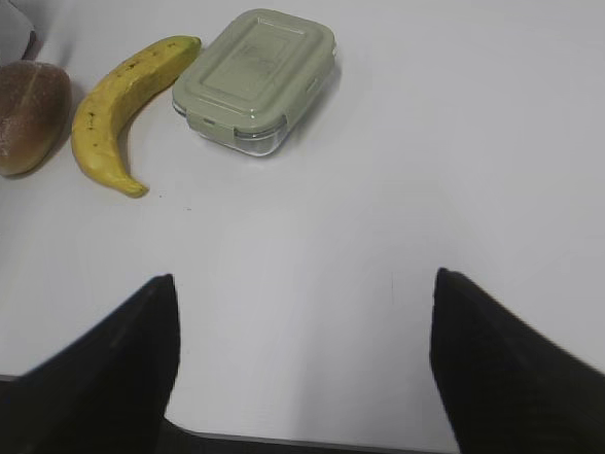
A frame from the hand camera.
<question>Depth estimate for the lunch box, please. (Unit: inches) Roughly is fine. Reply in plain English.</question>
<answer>The lunch box lies at roughly 16 in from the camera.</answer>
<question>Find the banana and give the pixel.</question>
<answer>(x=121, y=105)</answer>
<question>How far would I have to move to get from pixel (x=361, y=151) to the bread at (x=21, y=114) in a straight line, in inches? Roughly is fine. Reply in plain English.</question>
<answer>The segment joining pixel (x=361, y=151) and the bread at (x=21, y=114) has a length of 11 in.</answer>
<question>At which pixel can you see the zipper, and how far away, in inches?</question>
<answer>I'd need a view that shows the zipper, and this one doesn't.</answer>
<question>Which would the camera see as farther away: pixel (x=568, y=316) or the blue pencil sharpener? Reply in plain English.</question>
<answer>I don't see a blue pencil sharpener.</answer>
